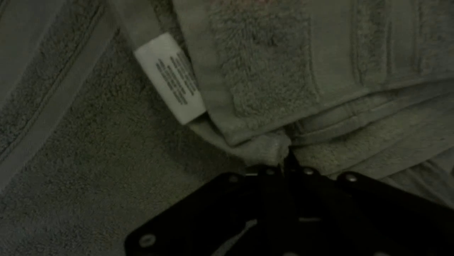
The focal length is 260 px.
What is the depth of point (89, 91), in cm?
16.5
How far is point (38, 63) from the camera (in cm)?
16.1
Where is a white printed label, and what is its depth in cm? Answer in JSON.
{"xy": [170, 78], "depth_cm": 14.8}
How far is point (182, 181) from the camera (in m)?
0.183
